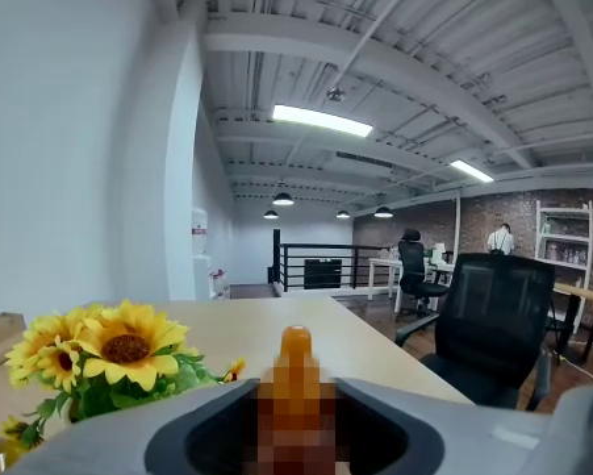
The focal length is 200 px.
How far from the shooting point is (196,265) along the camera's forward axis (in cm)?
159.7

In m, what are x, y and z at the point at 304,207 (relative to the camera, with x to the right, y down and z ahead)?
(0.198, -0.758, 5.004)

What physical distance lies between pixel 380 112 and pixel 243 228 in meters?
3.61

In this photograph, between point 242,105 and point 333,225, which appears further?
point 333,225

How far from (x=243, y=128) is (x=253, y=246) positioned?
259.7cm

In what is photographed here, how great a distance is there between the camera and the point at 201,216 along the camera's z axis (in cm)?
172.5

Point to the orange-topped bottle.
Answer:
[292,366]

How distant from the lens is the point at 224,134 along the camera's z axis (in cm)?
310.1

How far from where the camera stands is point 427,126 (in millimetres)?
2724

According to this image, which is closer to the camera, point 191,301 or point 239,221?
point 191,301

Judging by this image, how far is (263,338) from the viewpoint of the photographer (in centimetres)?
40.4

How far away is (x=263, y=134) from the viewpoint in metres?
3.17

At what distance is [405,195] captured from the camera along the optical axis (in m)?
5.32

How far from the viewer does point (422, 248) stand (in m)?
2.52

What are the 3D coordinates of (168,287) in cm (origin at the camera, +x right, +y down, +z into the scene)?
(-65.7, 23.8, 88.4)

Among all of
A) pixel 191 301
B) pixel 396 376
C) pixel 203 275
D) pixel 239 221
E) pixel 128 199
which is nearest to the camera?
pixel 396 376

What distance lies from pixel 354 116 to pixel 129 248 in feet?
10.54

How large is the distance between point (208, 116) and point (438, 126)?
3.34m
